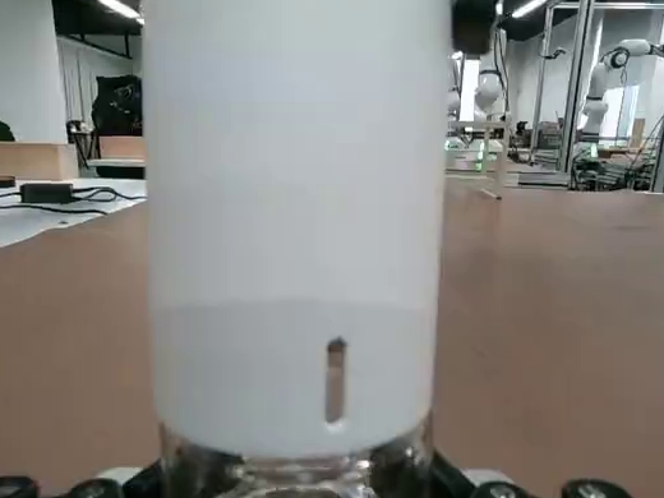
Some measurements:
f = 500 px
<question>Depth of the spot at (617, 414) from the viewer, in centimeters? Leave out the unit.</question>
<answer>24.0</answer>
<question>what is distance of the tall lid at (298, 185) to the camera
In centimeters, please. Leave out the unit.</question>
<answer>7.9</answer>
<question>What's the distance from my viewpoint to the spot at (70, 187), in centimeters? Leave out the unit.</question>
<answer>94.8</answer>
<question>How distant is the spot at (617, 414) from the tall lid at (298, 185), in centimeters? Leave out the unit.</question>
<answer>23.7</answer>
